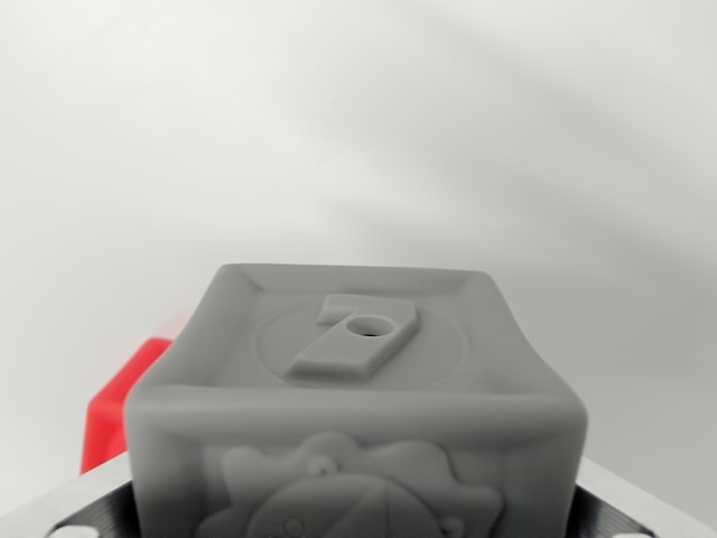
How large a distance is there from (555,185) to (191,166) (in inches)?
5.27

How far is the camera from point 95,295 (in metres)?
0.222

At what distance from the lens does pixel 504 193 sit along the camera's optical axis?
21.1cm

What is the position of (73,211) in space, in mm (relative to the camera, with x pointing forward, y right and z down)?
(213, -109, -22)

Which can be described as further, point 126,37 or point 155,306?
point 155,306

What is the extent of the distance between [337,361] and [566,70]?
162 mm

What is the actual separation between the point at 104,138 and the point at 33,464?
14.3cm

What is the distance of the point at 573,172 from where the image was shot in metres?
0.209

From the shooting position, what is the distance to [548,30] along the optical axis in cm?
19.6

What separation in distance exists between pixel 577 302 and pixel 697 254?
47mm

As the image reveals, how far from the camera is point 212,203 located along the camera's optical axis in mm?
212

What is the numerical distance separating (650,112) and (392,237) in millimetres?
102

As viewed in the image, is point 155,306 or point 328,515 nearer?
point 328,515

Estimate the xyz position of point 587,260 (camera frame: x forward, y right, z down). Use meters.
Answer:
(0.218, 0.084, -0.004)

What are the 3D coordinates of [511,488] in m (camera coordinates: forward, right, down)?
(0.075, 0.019, 0.029)

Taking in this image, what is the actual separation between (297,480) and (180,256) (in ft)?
0.529

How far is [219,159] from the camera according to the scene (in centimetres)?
20.7

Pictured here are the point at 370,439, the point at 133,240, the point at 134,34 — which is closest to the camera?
the point at 370,439

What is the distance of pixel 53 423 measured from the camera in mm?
237

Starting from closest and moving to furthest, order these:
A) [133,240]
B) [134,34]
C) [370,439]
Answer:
[370,439]
[134,34]
[133,240]

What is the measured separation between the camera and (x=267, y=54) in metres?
0.197

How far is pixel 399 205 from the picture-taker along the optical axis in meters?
0.212

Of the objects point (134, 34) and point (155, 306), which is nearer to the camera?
point (134, 34)
